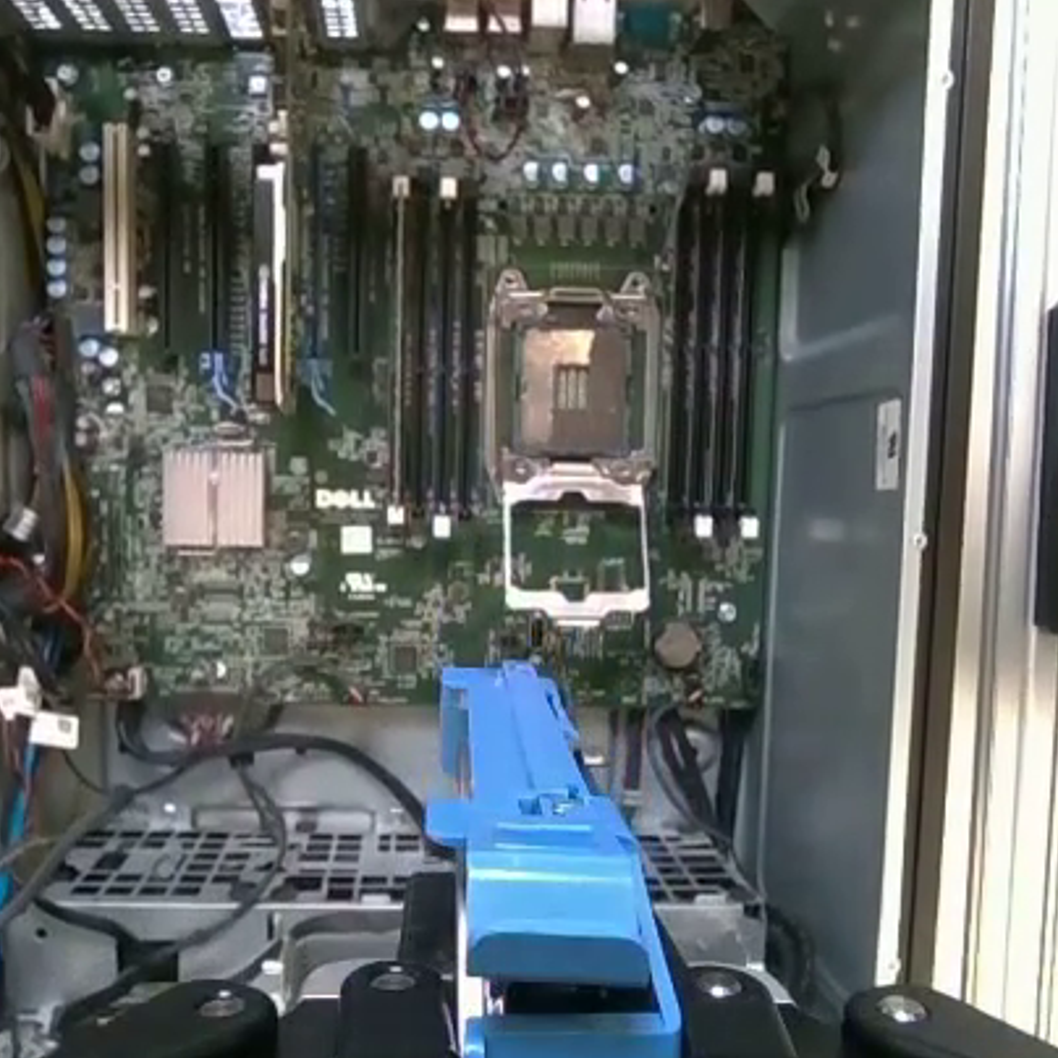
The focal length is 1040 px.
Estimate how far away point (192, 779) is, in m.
0.494
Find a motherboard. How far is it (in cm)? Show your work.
Pixel: (417, 307)
Edge pixels: (405, 701), (413, 33)
Size in the image = √((413 − 405)² + (701 − 33)²) = 668 px
Actual size ≈ 29.7 cm
Distance from the camera = focal length × actual size / size in the image = 1040 × 29.7 / 668 = 46.2 cm
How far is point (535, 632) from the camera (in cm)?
48.4
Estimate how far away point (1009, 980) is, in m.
0.530
